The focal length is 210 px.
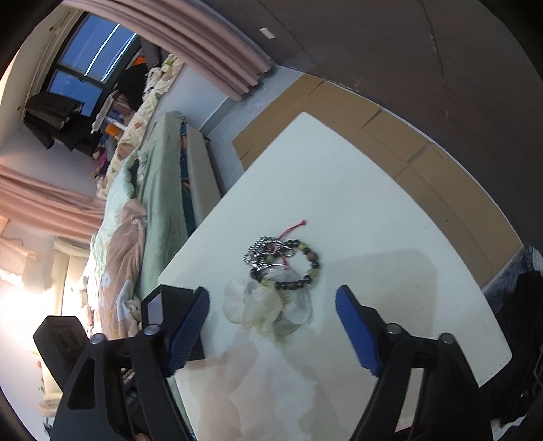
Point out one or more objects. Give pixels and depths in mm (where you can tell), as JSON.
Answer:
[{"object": "sheer white pouch", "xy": [268, 309], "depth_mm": 200}, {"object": "silver chain", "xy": [266, 248]}]

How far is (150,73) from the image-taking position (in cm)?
116.0

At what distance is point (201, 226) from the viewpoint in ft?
1.150

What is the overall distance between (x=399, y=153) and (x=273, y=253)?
631 mm

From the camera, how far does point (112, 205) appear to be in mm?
795

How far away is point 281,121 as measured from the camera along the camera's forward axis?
3.375 feet

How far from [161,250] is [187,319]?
489mm

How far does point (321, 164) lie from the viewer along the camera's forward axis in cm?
21.8

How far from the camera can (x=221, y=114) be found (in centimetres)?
151.5

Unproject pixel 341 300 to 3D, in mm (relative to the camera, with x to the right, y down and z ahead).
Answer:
(37, 36, 101)

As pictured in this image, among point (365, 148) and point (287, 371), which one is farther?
point (365, 148)

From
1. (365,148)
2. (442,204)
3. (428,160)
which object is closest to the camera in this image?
(442,204)

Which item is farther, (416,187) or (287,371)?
(416,187)

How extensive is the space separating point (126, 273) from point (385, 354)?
65.8 centimetres

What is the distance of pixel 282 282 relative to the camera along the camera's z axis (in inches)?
7.86

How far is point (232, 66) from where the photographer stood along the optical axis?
111.6 centimetres

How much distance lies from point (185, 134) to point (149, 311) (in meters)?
1.252

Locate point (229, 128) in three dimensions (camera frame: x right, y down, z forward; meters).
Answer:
(-0.315, -0.774, 1.403)
